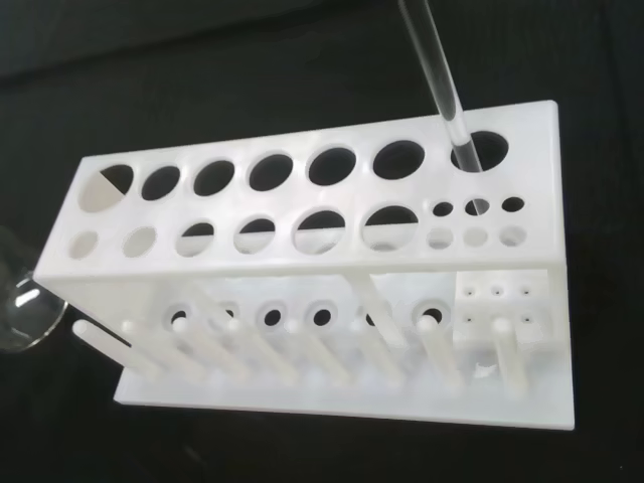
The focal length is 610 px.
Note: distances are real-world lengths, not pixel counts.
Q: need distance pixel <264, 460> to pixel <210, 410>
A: It's about 0.042 m.
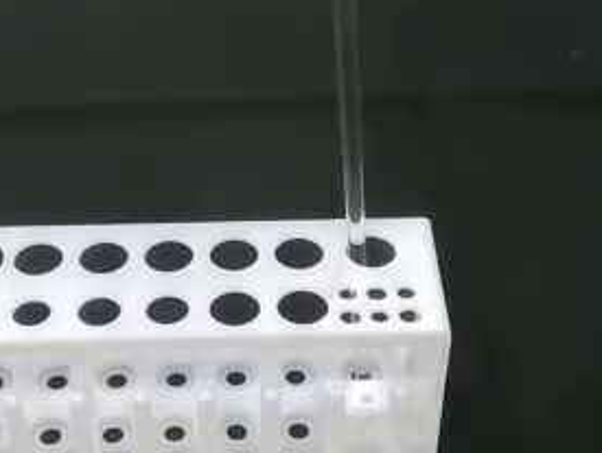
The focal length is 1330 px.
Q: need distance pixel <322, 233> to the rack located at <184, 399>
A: It's about 0.096 m.
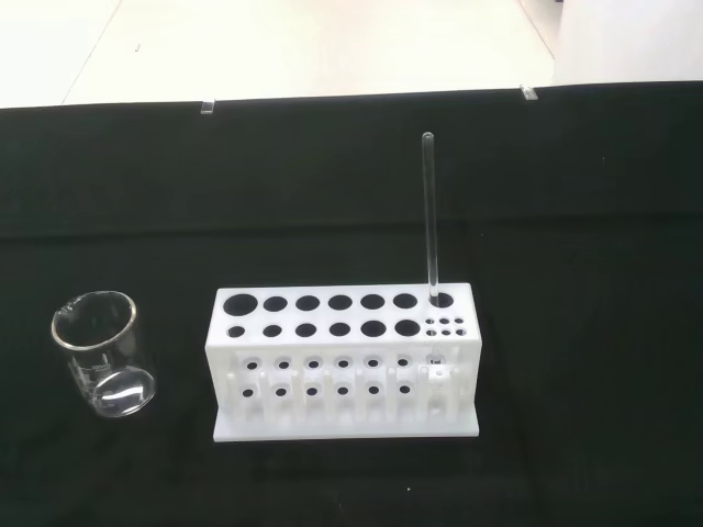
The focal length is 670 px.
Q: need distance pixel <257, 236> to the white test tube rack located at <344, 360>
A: It's about 0.269 m.
